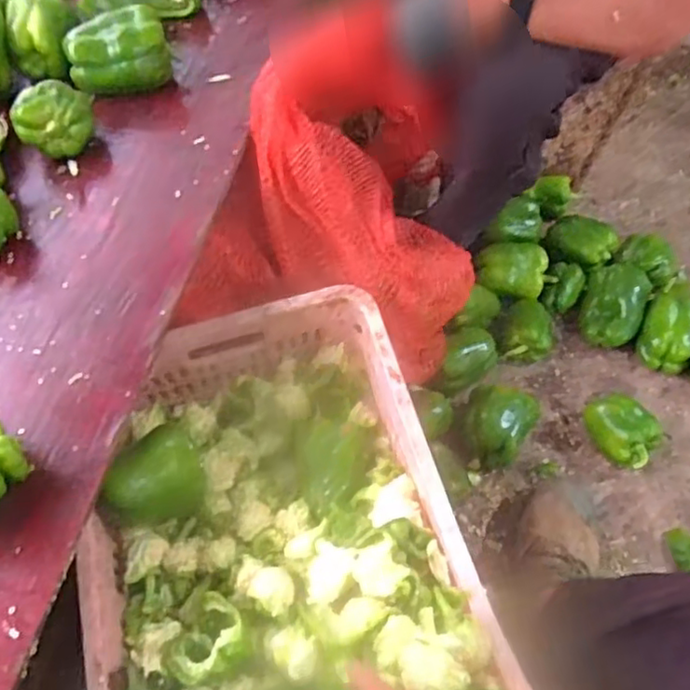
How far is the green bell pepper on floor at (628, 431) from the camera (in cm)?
90.6
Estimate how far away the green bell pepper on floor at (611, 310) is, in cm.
102.0
